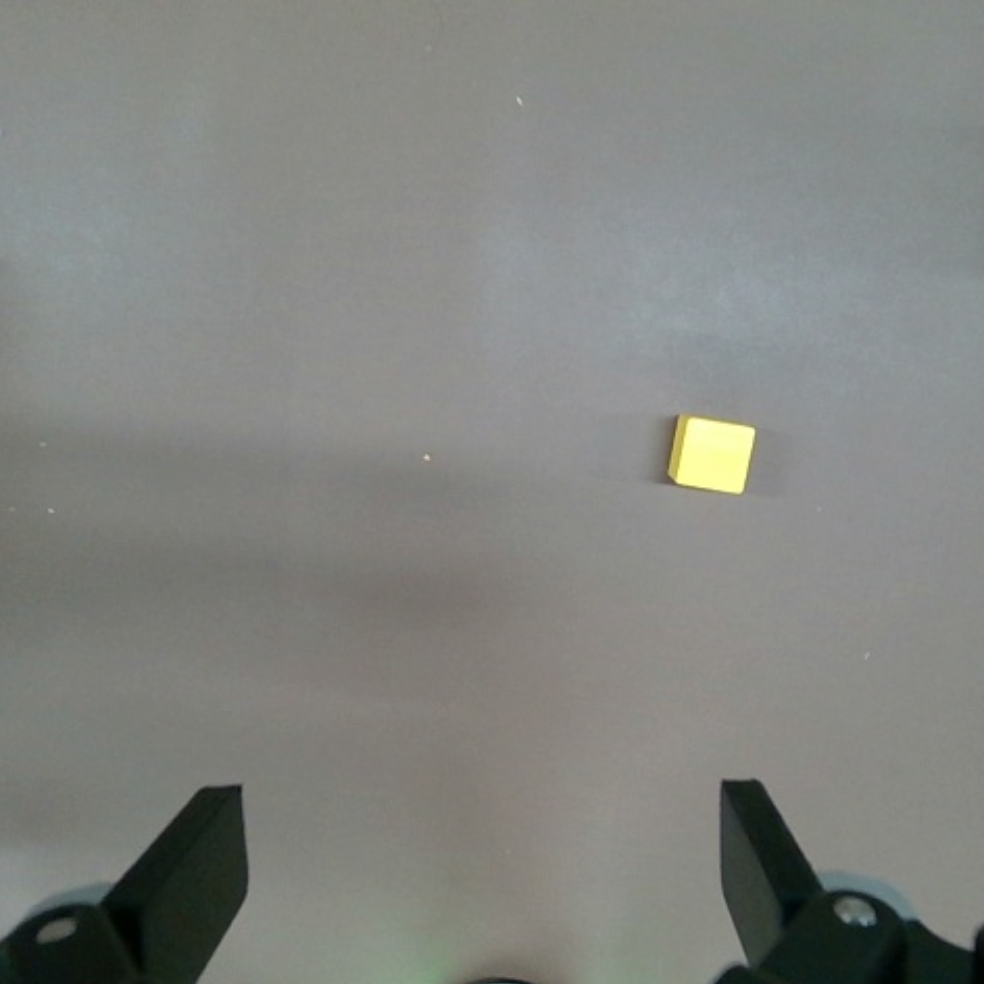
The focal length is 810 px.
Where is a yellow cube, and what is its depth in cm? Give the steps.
Pixel: (714, 449)
Edges: (674, 448), (748, 461)
Apparent size = sqrt((748 - 674)^2 + (461 - 448)^2) = 75 px
Physical size ≈ 5.4 cm
Depth = focal length * physical size / apparent size = 810 * 5.4 / 75 = 58.3 cm
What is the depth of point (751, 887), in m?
0.129
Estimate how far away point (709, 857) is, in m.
0.694
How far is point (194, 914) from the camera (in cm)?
12.8
